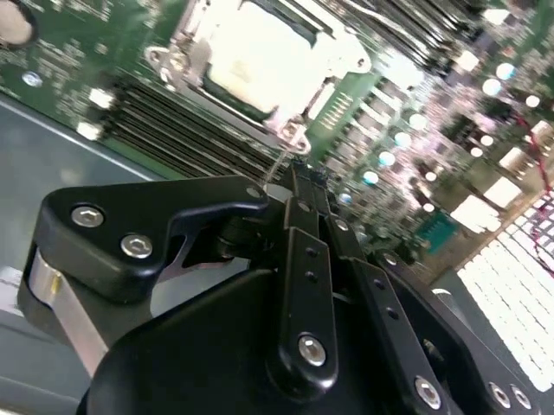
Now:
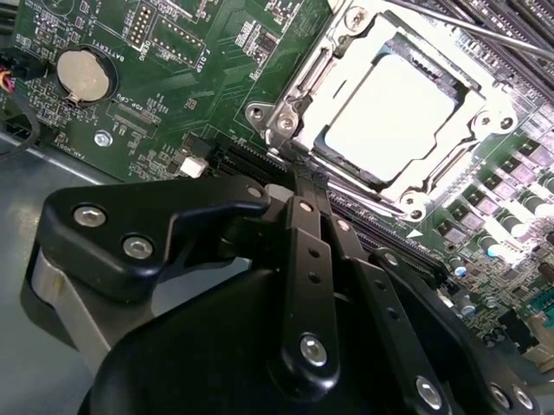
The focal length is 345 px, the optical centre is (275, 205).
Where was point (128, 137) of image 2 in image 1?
[54, 79]
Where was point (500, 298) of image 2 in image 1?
[392, 229]
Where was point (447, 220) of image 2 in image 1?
[327, 151]
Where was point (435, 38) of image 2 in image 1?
out of view
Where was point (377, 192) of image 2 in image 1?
[263, 125]
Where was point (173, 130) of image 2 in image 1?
[90, 72]
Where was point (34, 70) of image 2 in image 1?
out of view
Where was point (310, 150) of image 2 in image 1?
[200, 86]
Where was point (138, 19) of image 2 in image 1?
out of view
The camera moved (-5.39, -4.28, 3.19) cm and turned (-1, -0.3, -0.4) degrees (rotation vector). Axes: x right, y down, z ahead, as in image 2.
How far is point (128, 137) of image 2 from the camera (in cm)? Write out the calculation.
Match in image 1: (54, 79)
Lens distortion: small
With the camera's turn undone = (54, 79) rotated by (1, 0.3, 0.4) degrees = (56, 71)
Parallax in x = 56 - 128 = -72 px
Pixels from centre = 56 - 275 = -219 px
Depth = (focal length × move right - pixels from centre × move ahead) / parallax = (345 × (-5.39) - (-219) × 3.19) / (-72) = (-1859.55 - (-698.61)) / (-72) = -1160.94 / (-72) = 16.1 cm
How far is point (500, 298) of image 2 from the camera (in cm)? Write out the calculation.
Match in image 1: (392, 229)
Lens distortion: small
With the camera's turn undone = (392, 229) rotated by (1, 0.3, 0.4) degrees = (394, 224)
Parallax in x = 394 - 500 = -106 px
Pixels from centre = 394 - 275 = 119 px
Depth = (focal length × move right - pixels from centre × move ahead) / parallax = (345 × (-5.39) - 119 × 3.19) / (-106) = (-1859.55 - 379.61) / (-106) = -2239.16 / (-106) = 21.1 cm
